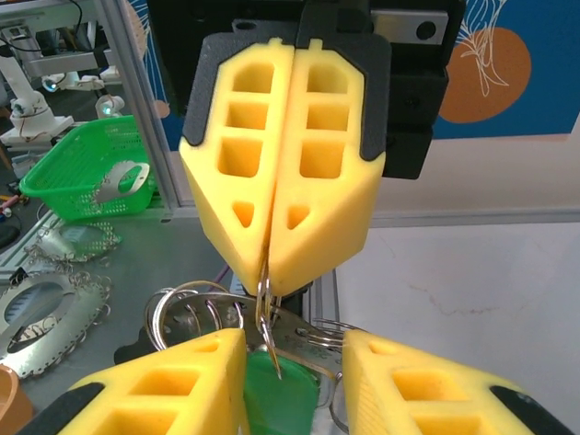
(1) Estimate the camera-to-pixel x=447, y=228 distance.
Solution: Approx. 67.0 centimeters
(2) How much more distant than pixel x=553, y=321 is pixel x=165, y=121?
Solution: Approx. 19.1 centimeters
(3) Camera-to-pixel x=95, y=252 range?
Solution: Approx. 67.5 centimeters
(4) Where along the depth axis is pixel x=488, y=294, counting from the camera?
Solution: Approx. 54.2 centimeters
